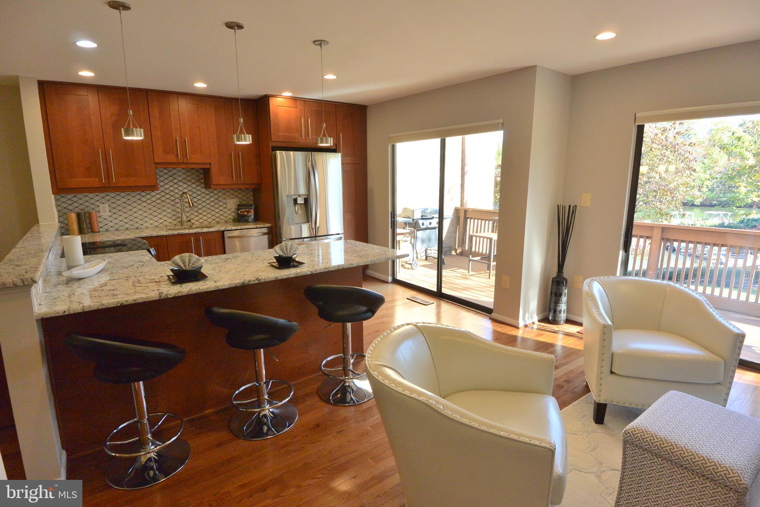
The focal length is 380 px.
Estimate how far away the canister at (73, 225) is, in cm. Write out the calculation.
Edges: (71, 212), (74, 235)
Actual span ≈ 24.0 cm
Span in the image = sqrt((74 - 71)^2 + (235 - 212)^2) = 23 px
Distance from the camera = focal length * actual span / span in the image = 380 * 24.0 / 23 = 396.5 cm
